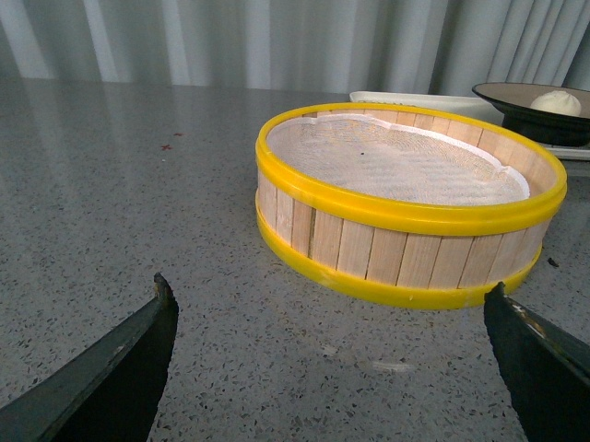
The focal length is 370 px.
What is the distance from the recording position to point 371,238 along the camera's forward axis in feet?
0.633

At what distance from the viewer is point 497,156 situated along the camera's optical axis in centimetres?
30.9

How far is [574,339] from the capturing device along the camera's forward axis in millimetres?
78

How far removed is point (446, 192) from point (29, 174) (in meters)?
0.372

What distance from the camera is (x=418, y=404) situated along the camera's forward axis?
0.159 metres

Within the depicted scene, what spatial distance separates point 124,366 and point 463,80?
2.540ft

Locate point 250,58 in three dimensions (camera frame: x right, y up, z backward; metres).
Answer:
(-0.084, 0.317, -0.690)

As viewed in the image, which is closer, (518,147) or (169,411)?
(169,411)

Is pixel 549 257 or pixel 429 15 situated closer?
pixel 549 257

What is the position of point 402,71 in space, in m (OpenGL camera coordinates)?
(0.205, 0.295, -0.696)

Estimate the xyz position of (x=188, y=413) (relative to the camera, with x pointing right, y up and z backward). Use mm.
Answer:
(-44, -77, -151)

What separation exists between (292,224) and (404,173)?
0.132m

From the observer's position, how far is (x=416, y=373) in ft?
0.567

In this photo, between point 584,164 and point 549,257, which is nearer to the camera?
point 549,257

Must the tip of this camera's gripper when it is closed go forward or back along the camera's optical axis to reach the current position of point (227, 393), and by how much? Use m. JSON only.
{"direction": "forward", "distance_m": 0.058}

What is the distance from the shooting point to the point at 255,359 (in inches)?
6.90

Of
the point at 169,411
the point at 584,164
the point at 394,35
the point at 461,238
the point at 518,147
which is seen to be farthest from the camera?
the point at 394,35

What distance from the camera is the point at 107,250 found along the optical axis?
246 millimetres

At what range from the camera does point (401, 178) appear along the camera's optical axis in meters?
0.297

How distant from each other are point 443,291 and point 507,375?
11.8 cm

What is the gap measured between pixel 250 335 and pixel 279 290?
0.127 feet

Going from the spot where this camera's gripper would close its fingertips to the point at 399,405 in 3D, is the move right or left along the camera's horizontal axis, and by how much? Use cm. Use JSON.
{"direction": "right", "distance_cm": 3.6}

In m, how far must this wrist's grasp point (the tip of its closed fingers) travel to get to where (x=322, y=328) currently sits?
0.099

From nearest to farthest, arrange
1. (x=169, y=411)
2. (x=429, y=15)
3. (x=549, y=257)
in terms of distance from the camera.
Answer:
(x=169, y=411) → (x=549, y=257) → (x=429, y=15)

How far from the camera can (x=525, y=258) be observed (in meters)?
0.217

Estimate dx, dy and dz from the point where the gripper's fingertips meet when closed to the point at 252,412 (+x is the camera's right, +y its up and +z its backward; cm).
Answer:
(-2.7, -5.6, -5.1)
